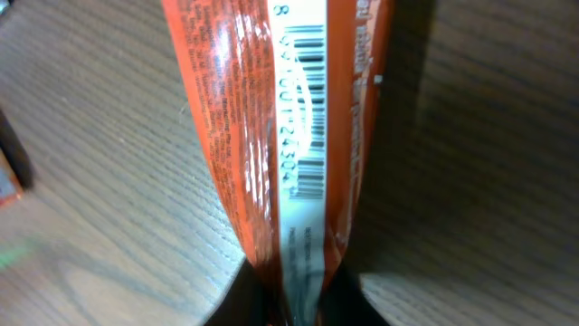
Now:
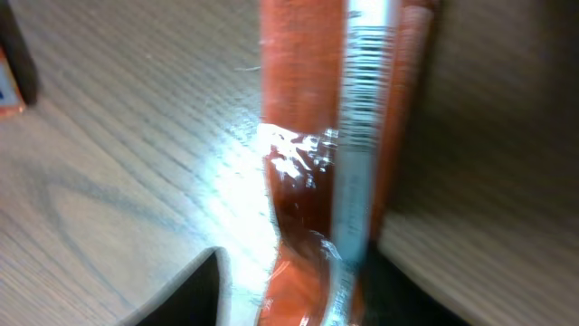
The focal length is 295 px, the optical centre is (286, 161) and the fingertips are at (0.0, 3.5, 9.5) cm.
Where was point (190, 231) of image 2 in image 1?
[191, 310]
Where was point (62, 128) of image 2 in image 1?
[59, 209]
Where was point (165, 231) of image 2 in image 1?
[167, 308]
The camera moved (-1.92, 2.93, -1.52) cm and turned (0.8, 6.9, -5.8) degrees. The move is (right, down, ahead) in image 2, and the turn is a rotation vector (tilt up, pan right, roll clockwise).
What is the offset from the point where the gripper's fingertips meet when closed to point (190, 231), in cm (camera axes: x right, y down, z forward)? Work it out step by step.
Match in image 1: (191, 310)
Lens distortion: small
With the camera's turn undone = (191, 310) rotated by (-0.8, -6.9, 5.8) degrees = (133, 310)
Disparity in y = 310 − 231 = 79 px
Pixels from centre = 310 − 161 = 149 px
Depth = (focal length × move down − pixels from centre × move ahead) ÷ disparity = (295 × 2.93 − 149 × (-1.52)) ÷ 79 = (864.35 − (-226.48)) ÷ 79 = 1090.83 ÷ 79 = 13.8 cm
Right of the camera = (x − centre x) × depth ÷ focal length = (190 − 286) × 13.8 ÷ 295 = -4.5 cm
Down from the camera = (y − centre y) × depth ÷ focal length = (231 − 161) × 13.8 ÷ 295 = 3.3 cm
Offset = (right, down, depth) − fingertips = (-4.5, 3.3, 13.8) − (0.0, 3.5, 9.5) = (-4.5, -0.2, 4.3) cm
Between the fingers? no
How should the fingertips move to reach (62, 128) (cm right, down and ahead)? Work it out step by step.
Match in image 1: (59, 209)
Lens distortion: small
With the camera's turn undone = (59, 209) rotated by (-0.8, -6.9, 5.8) degrees = (-9, 191)
Disparity in x = -9 − 62 = -71 px
Pixels from centre = -9 − 286 = -295 px
Depth = (focal length × move right − pixels from centre × move ahead) ÷ disparity = (295 × (-1.92) − (-295) × (-1.52)) ÷ (-71) = (-566.4 − 448.4) ÷ (-71) = -1014.8 ÷ (-71) = 14.3 cm
Right of the camera = (x − centre x) × depth ÷ focal length = (62 − 286) × 14.3 ÷ 295 = -10.9 cm
Down from the camera = (y − centre y) × depth ÷ focal length = (128 − 161) × 14.3 ÷ 295 = -1.6 cm
Offset = (right, down, depth) − fingertips = (-10.9, -1.6, 14.3) − (0.0, 3.5, 9.5) = (-10.9, -5.1, 4.8) cm
Between the fingers? no
